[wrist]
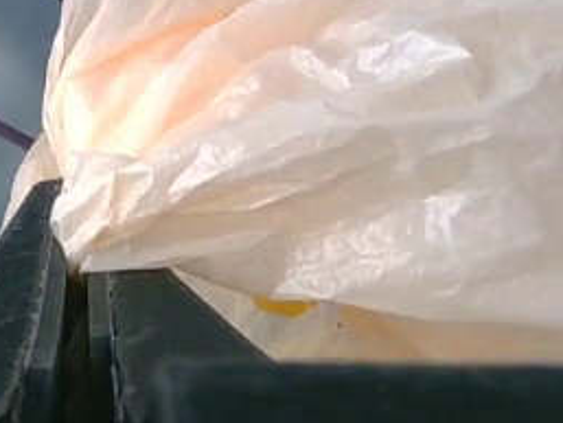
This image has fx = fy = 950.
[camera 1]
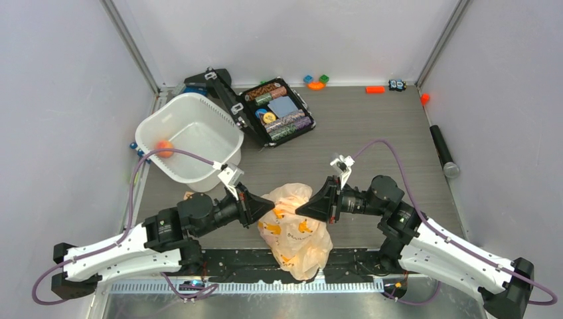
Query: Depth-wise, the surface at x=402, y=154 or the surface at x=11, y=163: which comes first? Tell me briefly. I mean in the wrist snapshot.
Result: Closer: the surface at x=402, y=154
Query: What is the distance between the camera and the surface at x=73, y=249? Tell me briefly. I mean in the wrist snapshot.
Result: That's 11.3 centimetres.
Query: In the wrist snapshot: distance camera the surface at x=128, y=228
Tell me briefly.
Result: I'd say 10.8 centimetres.
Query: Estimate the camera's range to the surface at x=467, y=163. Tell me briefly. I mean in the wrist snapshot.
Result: I'd estimate 11.3 centimetres.
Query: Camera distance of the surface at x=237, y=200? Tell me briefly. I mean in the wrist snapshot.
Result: Close to 10.9 centimetres.
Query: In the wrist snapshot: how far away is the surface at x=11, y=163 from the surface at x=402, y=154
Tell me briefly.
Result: About 52.9 centimetres apart.
